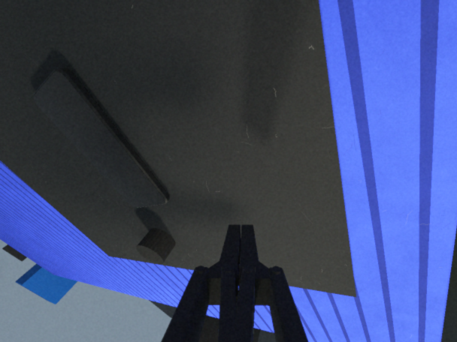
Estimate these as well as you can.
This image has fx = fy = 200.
Lining the jaws up with the cap located at (156,246) requires a translation of 12.1 cm to the left and 8.2 cm down.
To line the gripper up with the spot at pixel (245,187), it needs to move 0.3 cm to the right.
The approach-axis offset between the TCP and the cap located at (156,246) is 9.7 cm.
To line the gripper up with the spot at pixel (12,4), it should move 17.3 cm to the left and 17.2 cm up.
The fingertips will meet the spot at pixel (281,208) after a gripper-frame move of 3.7 cm to the right, 0.9 cm up and 3.1 cm forward.
Measured along the approach axis, the fingertips are short of the spot at pixel (245,187) by 3.5 cm.
In my own camera frame, to point at the spot at pixel (245,187) I have to go up.
